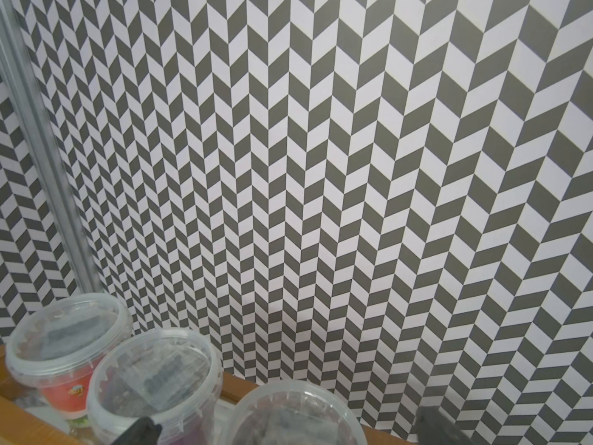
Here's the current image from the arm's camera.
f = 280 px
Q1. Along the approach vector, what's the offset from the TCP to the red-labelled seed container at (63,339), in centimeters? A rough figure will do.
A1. 8 cm

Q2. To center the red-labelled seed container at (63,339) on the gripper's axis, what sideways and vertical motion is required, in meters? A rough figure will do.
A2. Left 0.13 m, down 0.04 m

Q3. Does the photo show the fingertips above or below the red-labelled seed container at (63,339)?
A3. Below

